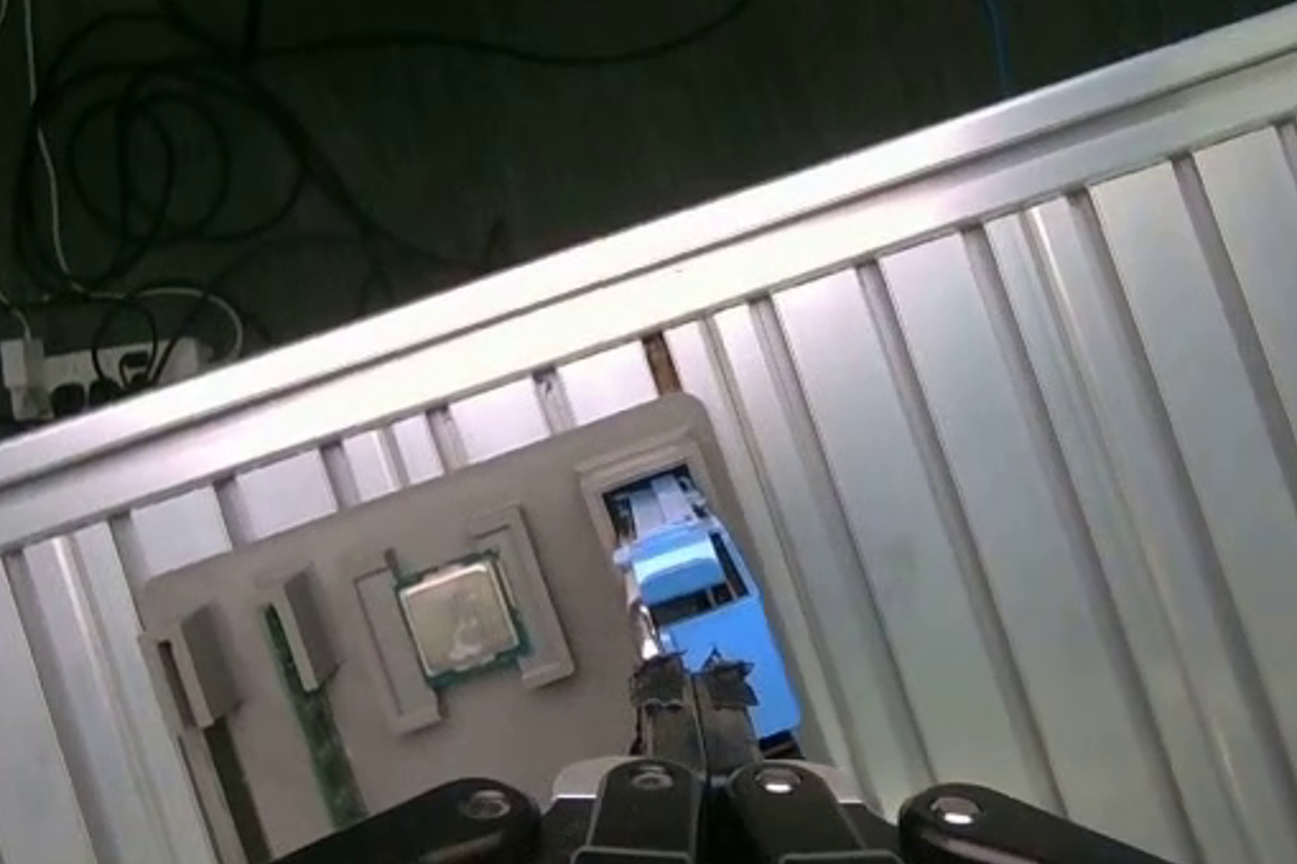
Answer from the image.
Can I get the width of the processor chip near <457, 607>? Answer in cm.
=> 3.3
